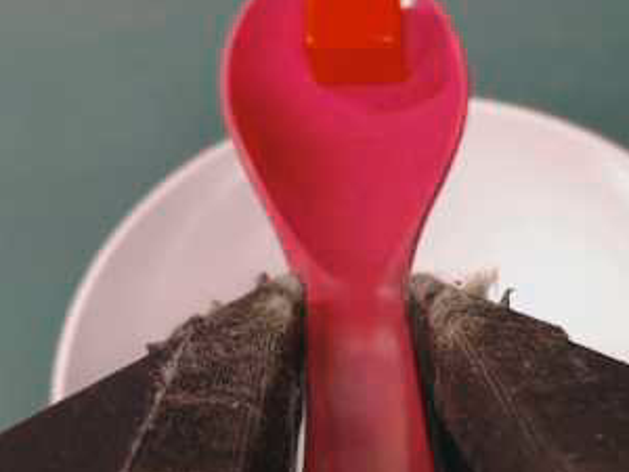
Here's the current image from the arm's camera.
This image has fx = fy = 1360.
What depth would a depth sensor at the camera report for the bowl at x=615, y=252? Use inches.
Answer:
12.9 in
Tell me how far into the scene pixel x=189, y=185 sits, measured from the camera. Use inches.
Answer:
12.7 in
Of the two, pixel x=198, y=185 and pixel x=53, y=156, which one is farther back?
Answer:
pixel x=53, y=156
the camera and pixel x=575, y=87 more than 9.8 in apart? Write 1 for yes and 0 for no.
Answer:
1
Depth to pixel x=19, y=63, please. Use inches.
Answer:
17.5 in
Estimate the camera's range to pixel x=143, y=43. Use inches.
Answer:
17.6 in
